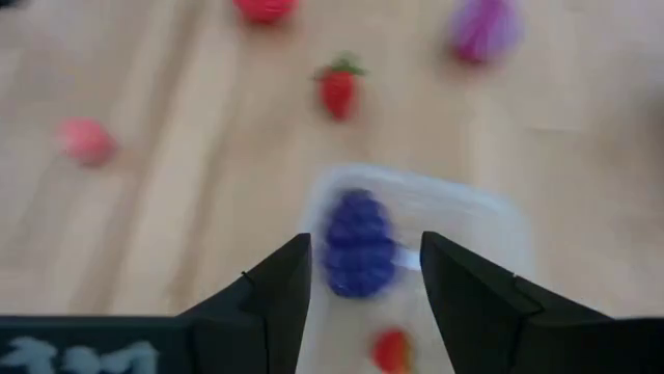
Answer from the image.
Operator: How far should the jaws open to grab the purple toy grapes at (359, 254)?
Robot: Around 0.038 metres
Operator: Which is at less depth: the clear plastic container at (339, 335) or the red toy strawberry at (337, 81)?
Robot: The clear plastic container
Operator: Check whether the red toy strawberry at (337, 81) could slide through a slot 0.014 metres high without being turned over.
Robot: Nope
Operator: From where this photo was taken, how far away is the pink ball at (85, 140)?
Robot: Around 0.228 metres
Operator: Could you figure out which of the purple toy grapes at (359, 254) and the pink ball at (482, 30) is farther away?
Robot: The pink ball
